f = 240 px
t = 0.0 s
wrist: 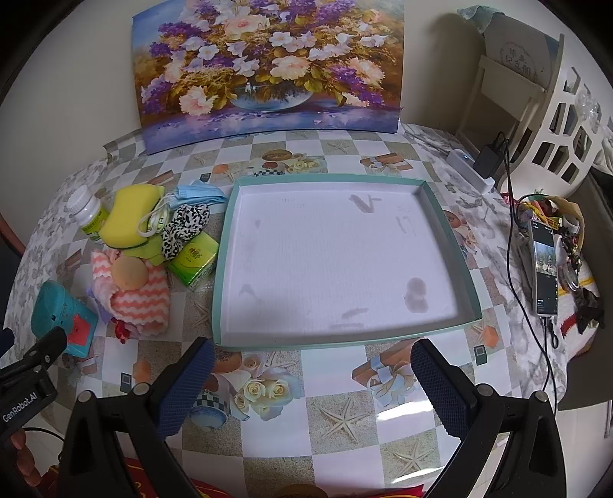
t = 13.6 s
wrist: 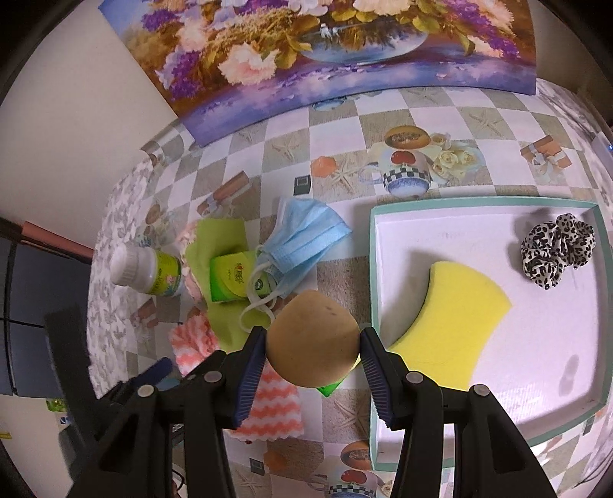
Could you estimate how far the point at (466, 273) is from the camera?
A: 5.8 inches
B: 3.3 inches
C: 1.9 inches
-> A: 5.8 inches
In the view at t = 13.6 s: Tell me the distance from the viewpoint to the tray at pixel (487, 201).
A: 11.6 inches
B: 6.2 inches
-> B: 6.2 inches
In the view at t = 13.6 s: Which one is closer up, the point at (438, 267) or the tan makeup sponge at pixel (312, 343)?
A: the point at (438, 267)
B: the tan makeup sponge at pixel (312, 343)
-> B: the tan makeup sponge at pixel (312, 343)
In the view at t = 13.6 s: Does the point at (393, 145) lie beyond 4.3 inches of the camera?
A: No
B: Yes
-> B: Yes
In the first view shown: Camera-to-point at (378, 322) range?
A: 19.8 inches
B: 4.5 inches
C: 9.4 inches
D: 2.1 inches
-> C: 9.4 inches
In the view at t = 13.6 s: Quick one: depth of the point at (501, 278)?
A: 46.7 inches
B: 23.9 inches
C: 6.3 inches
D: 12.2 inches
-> C: 6.3 inches
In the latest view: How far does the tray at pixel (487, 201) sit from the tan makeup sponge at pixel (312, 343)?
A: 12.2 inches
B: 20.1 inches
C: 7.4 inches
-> C: 7.4 inches
